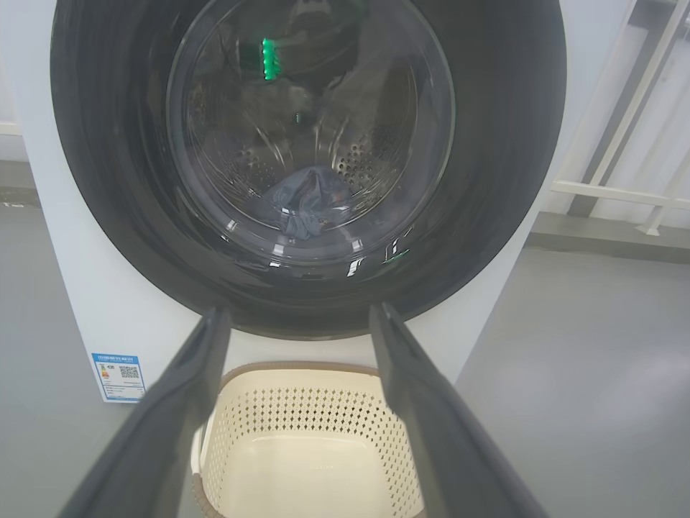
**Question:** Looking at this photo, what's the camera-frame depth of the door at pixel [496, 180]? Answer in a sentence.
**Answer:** The door at pixel [496, 180] lies at roughly 0.38 m from the camera.

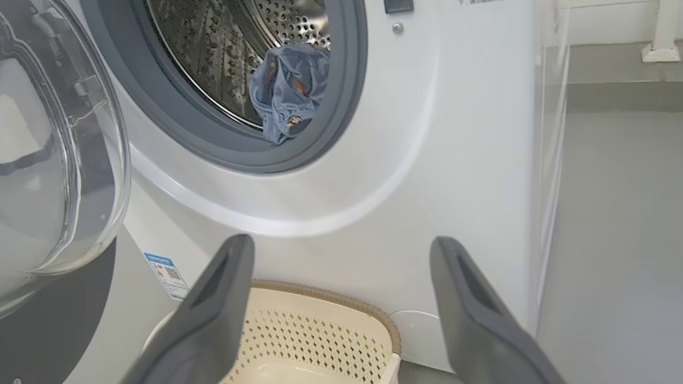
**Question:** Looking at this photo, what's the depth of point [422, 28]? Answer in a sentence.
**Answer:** Point [422, 28] lies at roughly 0.34 m from the camera.

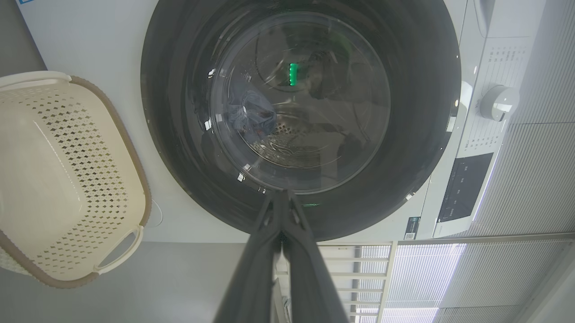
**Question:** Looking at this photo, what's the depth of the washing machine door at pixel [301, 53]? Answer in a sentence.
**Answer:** The washing machine door at pixel [301, 53] lies at roughly 0.34 m from the camera.

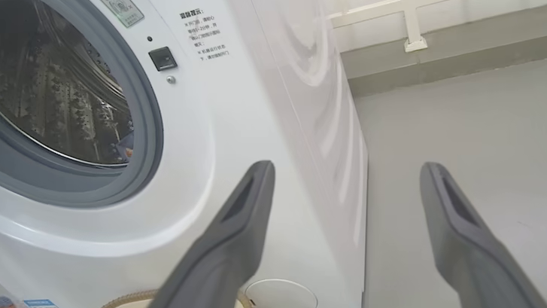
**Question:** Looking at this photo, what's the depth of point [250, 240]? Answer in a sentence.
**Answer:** Point [250, 240] lies at roughly 0.09 m from the camera.

